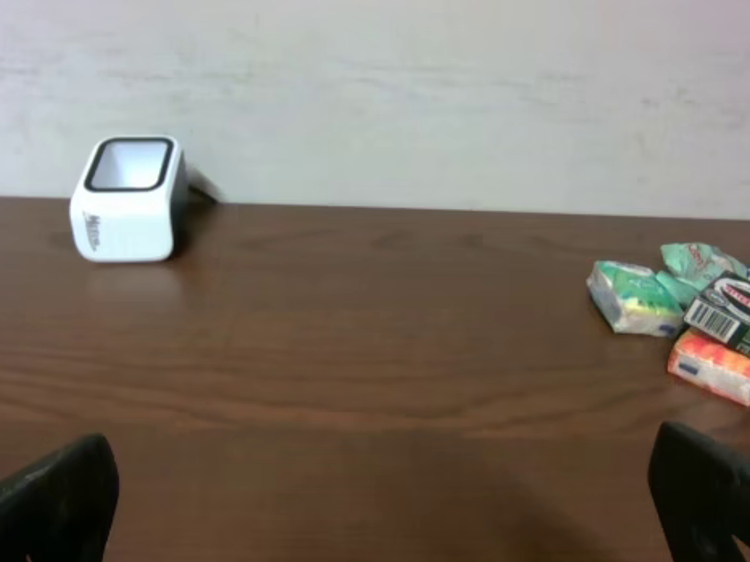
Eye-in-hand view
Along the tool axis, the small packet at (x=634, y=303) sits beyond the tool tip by 29.4 cm.
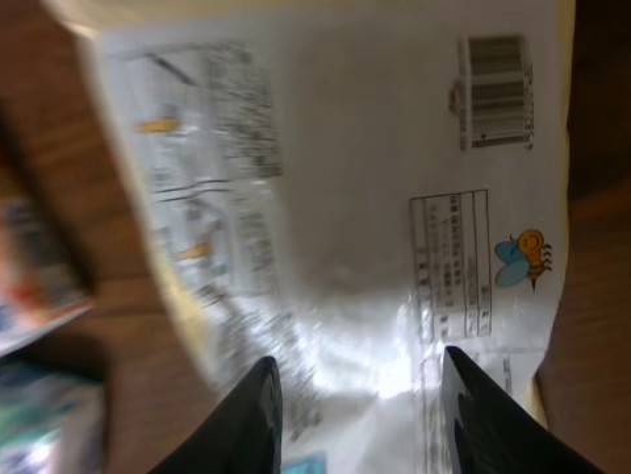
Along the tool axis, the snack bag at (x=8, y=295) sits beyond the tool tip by 4.9 cm.
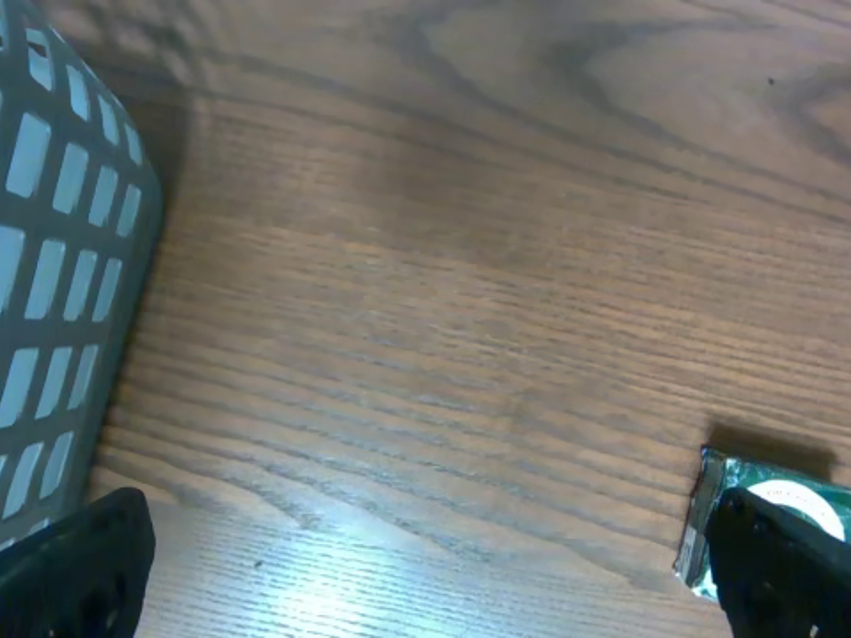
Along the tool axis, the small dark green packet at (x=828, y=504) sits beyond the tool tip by 11.6 cm.
